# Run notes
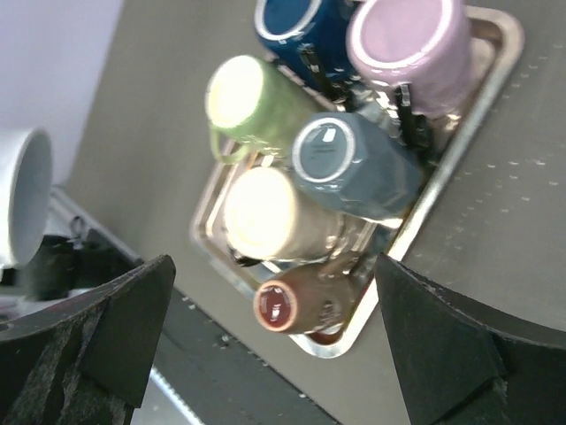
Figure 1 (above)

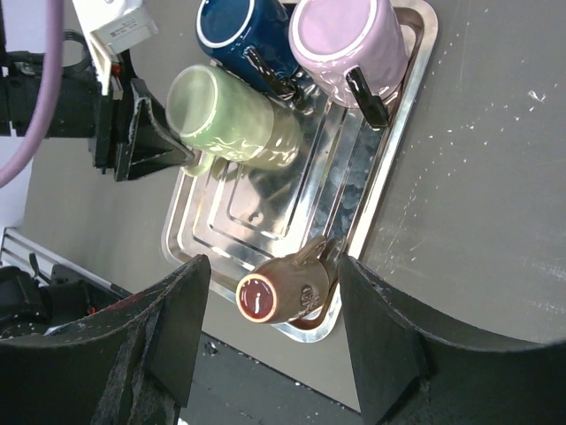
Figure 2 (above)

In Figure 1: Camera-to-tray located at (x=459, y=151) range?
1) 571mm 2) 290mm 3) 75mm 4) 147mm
2
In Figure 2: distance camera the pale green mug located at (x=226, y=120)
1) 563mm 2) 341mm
2
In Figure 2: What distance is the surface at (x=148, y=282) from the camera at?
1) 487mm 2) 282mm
1
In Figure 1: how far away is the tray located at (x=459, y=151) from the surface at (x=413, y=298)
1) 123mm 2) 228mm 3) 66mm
2
